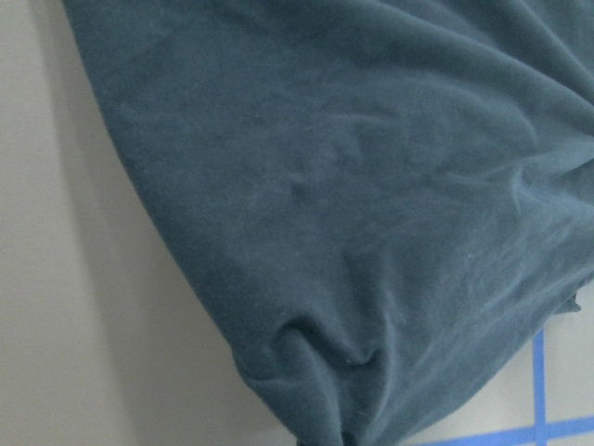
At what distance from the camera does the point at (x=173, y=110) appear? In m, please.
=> About 0.179 m
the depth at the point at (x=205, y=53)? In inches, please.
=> About 7.4 in
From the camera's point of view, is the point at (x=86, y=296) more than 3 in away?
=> Yes
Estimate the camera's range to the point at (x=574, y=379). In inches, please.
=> About 10.8 in
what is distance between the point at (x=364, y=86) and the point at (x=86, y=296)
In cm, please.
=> About 15.3 cm
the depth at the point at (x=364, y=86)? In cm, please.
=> About 20.9 cm
